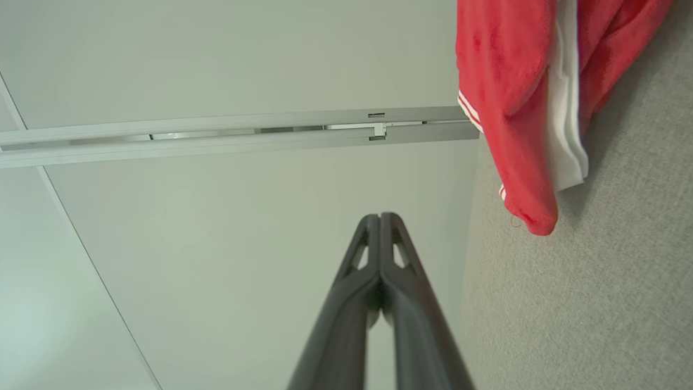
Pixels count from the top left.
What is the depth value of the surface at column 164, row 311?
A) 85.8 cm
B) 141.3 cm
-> A)
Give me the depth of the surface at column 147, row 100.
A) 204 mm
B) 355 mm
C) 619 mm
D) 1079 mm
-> C)
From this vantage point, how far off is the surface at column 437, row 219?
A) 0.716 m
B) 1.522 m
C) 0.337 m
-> A)
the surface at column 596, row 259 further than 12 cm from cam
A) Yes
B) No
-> A)
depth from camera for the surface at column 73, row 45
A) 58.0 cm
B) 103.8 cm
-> A)
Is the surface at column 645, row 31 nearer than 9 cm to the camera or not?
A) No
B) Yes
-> A)
